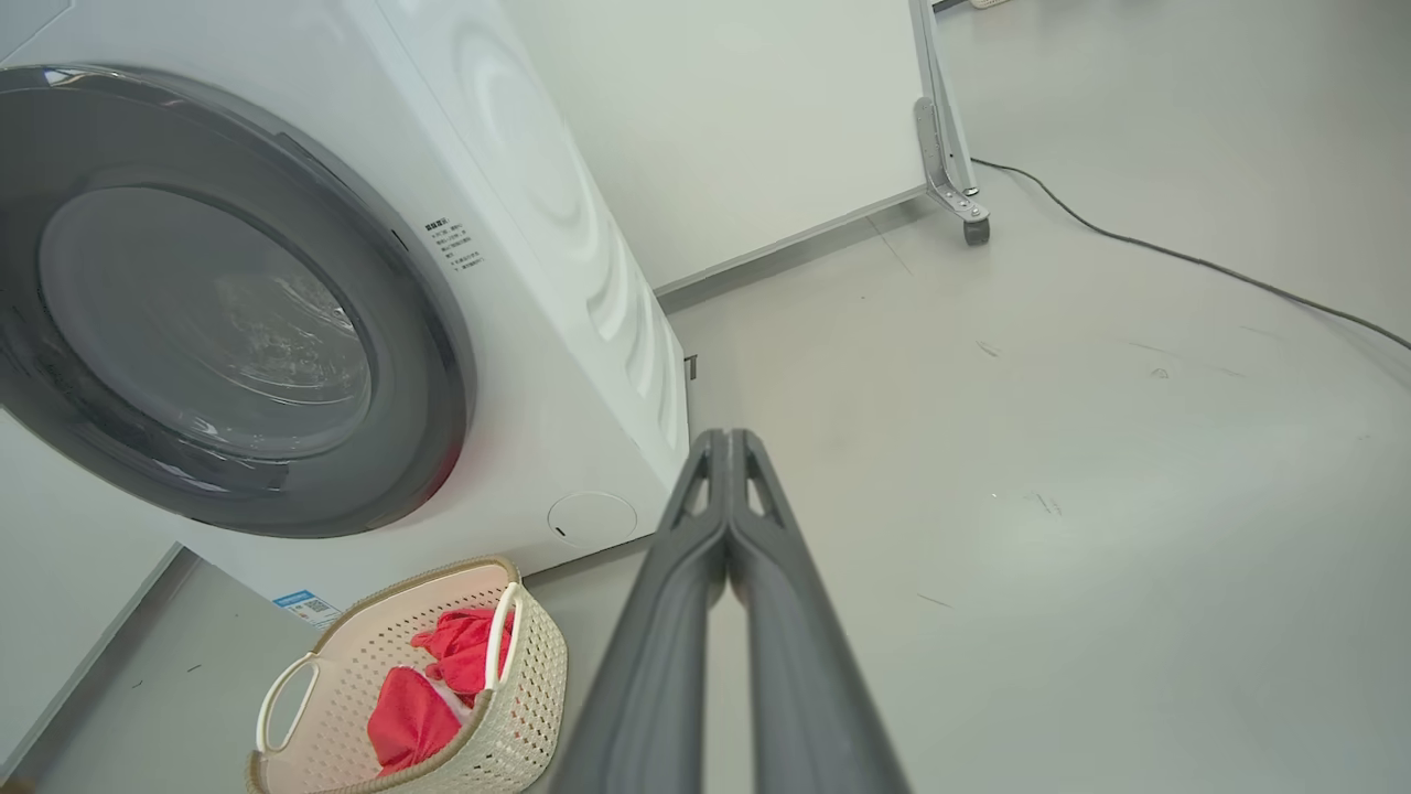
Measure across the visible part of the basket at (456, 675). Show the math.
True span ~ 31.8 cm
Edge pixels: (280, 675), (566, 675)
Span in the image = 566 - 280 = 286 px
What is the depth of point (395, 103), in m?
0.395
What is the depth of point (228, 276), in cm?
47.5
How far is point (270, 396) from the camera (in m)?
0.568
